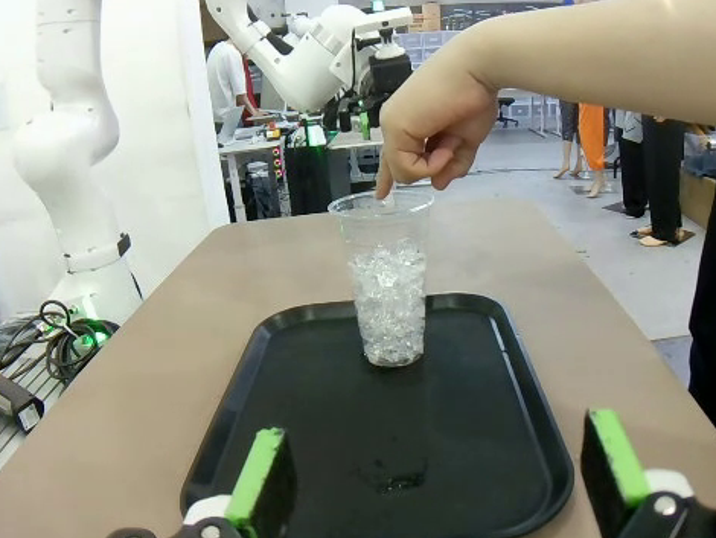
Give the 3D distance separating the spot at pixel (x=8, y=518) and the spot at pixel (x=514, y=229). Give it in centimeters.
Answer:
70.0 centimeters
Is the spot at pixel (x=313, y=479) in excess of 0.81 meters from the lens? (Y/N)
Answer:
N
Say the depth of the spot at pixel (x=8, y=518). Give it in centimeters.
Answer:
32.9 centimeters
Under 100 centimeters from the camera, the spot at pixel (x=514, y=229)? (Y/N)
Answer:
Y
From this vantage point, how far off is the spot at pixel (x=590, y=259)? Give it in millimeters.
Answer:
3022 millimeters
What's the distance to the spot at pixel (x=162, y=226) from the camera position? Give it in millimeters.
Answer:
2018 millimeters
